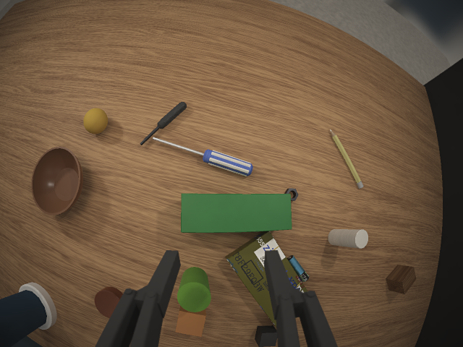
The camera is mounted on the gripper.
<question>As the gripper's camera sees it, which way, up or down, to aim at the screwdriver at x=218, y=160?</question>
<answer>Up.</answer>
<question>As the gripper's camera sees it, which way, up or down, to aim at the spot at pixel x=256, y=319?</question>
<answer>Down.</answer>
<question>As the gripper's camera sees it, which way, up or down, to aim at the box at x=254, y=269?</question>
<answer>Down.</answer>
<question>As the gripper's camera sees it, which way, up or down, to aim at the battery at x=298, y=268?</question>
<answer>Down.</answer>
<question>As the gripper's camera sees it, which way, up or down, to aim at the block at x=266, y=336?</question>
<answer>Down.</answer>
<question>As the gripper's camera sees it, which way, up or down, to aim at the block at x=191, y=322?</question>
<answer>Down.</answer>
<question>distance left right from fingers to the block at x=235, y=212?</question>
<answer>1.2 centimetres to the right.</answer>
